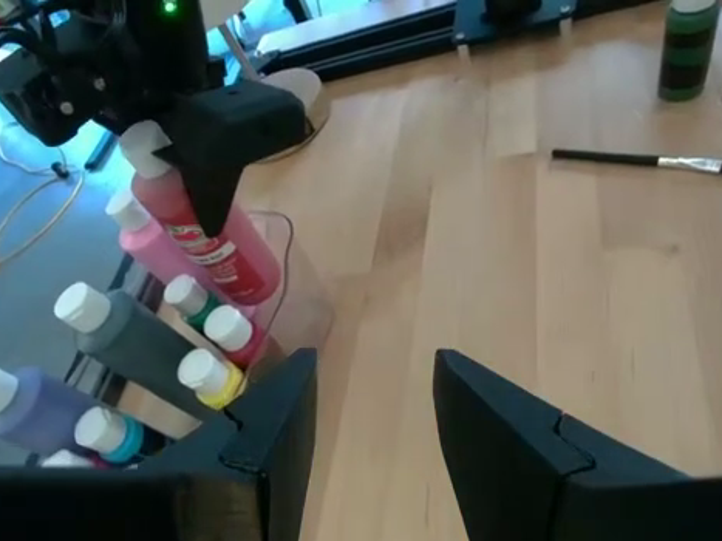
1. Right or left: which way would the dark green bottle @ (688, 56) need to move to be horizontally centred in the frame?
Left
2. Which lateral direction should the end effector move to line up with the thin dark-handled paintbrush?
Right
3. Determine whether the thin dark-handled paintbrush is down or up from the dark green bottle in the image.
Down
